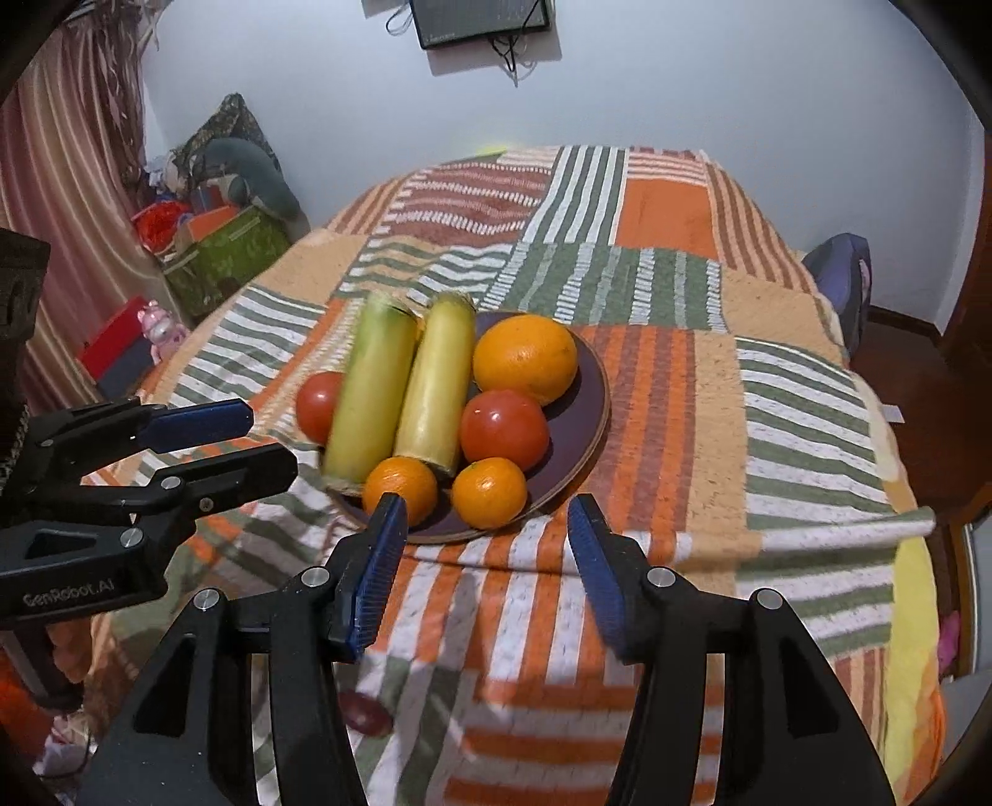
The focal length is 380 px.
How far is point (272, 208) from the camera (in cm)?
124.6
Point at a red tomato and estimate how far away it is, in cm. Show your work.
Pixel: (504, 423)
Opposite edges: (461, 420), (549, 436)
Span in pixels = sqrt((549 - 461)**2 + (436 - 420)**2) = 89 px
Physical span ~ 4.7 cm
Depth = focal length * physical span / span in pixels = 380 * 4.7 / 89 = 20.1 cm
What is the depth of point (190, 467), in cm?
9.5
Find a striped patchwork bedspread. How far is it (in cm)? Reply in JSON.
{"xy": [749, 465], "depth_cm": 17.9}
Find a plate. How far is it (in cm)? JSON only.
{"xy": [580, 415], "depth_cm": 21.6}
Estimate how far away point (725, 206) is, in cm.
37.5
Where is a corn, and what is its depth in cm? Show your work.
Pixel: (366, 415)
Opposite edges: (342, 387), (402, 402)
Span in pixels = sqrt((402 - 342)**2 + (402 - 387)**2) = 62 px
Physical span ~ 3.5 cm
Depth = focal length * physical span / span in pixels = 380 * 3.5 / 62 = 21.5 cm
